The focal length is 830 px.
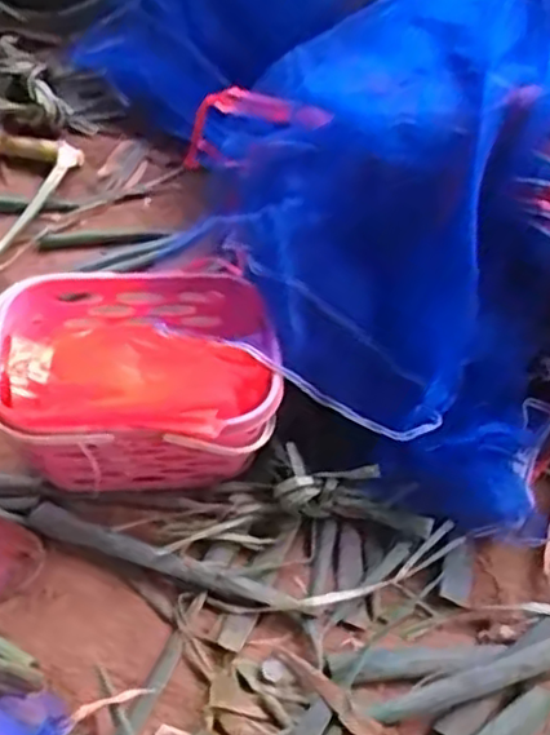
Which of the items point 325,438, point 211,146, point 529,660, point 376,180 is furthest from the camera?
point 211,146

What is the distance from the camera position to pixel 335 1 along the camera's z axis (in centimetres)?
98.7

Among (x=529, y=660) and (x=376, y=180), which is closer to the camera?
(x=529, y=660)

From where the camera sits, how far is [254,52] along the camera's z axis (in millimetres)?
1120

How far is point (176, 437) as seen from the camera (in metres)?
0.735

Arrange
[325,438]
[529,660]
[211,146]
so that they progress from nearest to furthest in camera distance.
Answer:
[529,660] < [325,438] < [211,146]

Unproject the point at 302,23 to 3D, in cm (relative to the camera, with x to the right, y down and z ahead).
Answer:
(3.3, -39.6, 103.7)

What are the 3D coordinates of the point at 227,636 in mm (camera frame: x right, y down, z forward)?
(-45, 257, 768)

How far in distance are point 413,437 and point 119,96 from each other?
685 millimetres

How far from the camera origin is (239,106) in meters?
0.994

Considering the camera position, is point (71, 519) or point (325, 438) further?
point (325, 438)

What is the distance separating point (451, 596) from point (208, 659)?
0.239 m

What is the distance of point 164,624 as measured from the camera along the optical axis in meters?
0.776

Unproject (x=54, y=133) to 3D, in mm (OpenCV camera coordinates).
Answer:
(-284, -295, 1131)

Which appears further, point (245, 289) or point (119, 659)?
point (245, 289)

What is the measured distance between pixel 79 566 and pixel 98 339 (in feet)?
0.736

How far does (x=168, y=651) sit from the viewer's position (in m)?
0.744

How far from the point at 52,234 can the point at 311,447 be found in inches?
16.70

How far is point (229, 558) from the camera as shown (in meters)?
0.810

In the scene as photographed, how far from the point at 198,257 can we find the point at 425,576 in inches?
16.64

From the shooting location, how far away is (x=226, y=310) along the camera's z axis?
0.873m

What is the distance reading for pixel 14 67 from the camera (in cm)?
113.6

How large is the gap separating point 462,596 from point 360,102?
0.485 m
